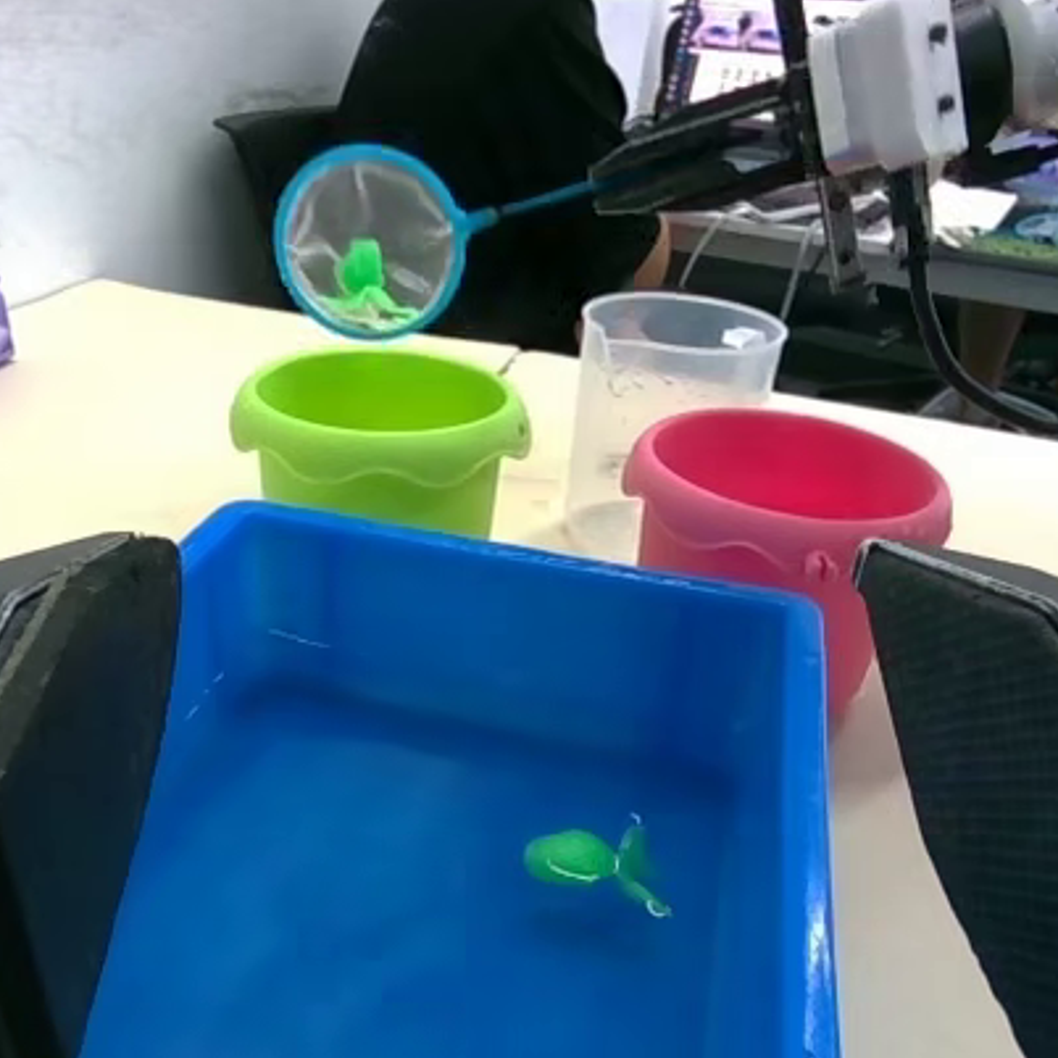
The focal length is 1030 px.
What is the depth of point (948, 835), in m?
0.08
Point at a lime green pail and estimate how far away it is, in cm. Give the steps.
Pixel: (398, 459)
Edge pixels: (236, 406), (513, 457)
Size in the image = sqrt((513 - 236)**2 + (457 - 406)**2) = 282 px
Physical size ~ 10.4 cm
Distance = focal length * physical size / size in the image = 1030 * 10.4 / 282 = 38.0 cm
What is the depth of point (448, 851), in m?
0.28
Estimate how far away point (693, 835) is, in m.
0.29
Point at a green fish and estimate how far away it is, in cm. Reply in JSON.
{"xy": [575, 859], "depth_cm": 27.6}
